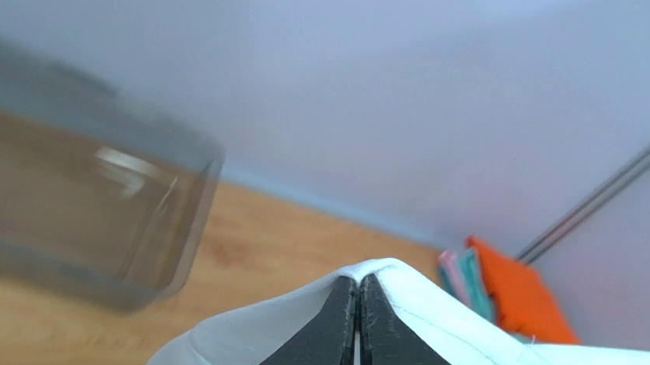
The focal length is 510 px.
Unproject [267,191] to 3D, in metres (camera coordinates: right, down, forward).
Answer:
(-0.099, 0.016, 0.895)

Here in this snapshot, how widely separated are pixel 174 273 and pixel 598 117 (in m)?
0.759

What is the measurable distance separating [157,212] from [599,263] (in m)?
0.855

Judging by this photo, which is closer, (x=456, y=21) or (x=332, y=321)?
(x=332, y=321)

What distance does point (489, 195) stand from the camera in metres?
0.988

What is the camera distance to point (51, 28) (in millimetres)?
691

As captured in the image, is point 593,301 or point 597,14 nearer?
point 597,14

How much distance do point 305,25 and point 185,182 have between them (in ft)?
0.990

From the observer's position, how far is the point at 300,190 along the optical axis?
921mm

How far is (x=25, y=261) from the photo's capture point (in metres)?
0.545

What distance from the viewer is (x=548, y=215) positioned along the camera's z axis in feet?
3.449

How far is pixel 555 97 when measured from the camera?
2.755ft

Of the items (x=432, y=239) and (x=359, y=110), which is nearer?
(x=359, y=110)

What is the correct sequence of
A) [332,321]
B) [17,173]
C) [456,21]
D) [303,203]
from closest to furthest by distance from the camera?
[332,321], [17,173], [456,21], [303,203]

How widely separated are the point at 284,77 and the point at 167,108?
0.602ft

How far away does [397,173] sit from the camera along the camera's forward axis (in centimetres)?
92.2

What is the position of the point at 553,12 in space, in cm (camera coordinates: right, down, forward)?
(33.7, -25.1, 73.4)

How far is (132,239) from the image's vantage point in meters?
0.685

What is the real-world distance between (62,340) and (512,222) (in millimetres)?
857

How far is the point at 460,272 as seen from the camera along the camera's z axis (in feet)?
3.134

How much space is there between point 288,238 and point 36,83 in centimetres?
41.9

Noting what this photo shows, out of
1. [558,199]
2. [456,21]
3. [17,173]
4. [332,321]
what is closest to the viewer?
[332,321]

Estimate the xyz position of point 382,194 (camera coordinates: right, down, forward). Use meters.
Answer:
(0.112, 0.024, 0.957)
